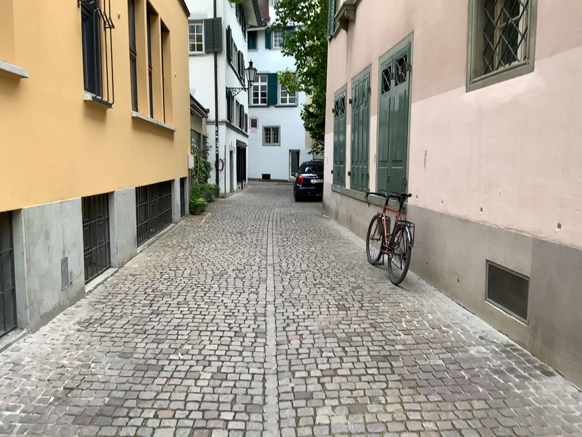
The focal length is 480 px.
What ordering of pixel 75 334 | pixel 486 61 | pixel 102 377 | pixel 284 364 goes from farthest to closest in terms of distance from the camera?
pixel 486 61
pixel 75 334
pixel 284 364
pixel 102 377

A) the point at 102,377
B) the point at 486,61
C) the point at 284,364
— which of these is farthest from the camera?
the point at 486,61

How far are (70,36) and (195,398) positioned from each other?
11.9 ft

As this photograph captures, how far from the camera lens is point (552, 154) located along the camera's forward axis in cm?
337

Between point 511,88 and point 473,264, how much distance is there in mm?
1601

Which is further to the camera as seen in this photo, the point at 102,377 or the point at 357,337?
the point at 357,337

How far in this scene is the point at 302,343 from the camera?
3.96 m

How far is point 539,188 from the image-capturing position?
11.6 ft

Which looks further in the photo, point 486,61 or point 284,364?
point 486,61

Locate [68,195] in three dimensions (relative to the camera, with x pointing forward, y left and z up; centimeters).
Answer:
(466, 210, 22)

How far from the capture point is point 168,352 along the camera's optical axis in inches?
146

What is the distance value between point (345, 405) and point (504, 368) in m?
1.24

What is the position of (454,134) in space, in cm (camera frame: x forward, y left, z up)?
(492, -171, 86)

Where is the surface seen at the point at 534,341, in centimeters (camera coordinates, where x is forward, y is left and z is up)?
(360, -185, -91)

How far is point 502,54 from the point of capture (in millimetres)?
4262

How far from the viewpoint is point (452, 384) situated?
318 centimetres

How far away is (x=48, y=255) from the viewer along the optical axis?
4250mm

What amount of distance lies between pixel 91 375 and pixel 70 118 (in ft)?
8.53

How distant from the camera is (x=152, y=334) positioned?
405cm

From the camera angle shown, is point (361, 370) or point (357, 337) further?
point (357, 337)

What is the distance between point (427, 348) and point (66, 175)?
3.59 metres

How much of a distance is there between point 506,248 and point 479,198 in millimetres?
610

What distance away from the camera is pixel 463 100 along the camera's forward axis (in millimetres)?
4734
